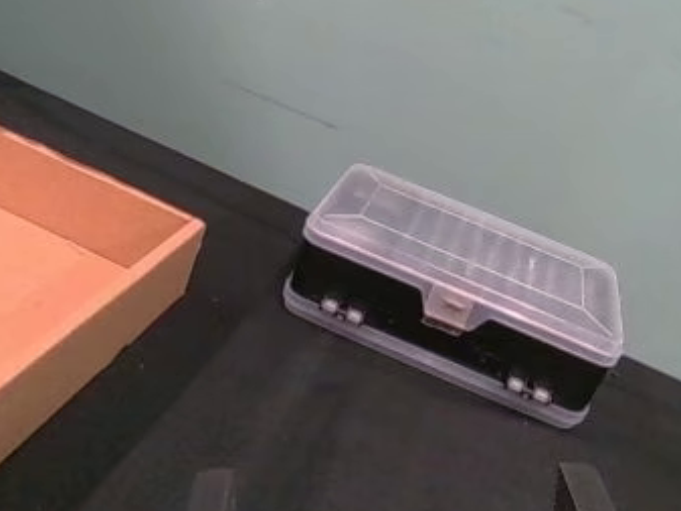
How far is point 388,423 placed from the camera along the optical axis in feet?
1.132

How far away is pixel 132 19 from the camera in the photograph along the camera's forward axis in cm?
77.7

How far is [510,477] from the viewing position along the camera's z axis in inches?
13.42

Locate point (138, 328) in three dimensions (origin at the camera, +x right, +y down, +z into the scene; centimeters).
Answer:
(-8.4, 3.0, 33.2)

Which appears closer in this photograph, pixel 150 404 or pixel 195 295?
pixel 150 404

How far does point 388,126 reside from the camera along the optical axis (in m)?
0.733

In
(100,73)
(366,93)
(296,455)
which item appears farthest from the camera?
(100,73)

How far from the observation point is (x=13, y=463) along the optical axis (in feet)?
0.869

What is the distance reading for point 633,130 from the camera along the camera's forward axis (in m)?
0.661

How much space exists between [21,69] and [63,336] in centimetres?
68.0

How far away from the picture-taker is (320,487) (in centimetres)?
30.1

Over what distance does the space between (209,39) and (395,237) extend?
45.3cm

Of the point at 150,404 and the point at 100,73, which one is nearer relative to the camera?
the point at 150,404

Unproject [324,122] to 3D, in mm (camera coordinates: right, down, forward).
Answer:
(-15, -128, 754)

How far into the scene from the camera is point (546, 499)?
33.6cm

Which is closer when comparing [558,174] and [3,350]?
[3,350]

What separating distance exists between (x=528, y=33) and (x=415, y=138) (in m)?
0.138

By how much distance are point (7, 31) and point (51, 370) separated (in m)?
0.685

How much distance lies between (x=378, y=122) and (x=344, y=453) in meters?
0.462

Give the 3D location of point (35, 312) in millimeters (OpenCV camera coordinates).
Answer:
(-126, 23, 329)

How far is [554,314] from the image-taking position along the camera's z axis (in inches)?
14.66

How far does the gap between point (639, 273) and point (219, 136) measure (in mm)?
421

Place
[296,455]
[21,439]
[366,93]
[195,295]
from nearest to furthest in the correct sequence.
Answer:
1. [21,439]
2. [296,455]
3. [195,295]
4. [366,93]
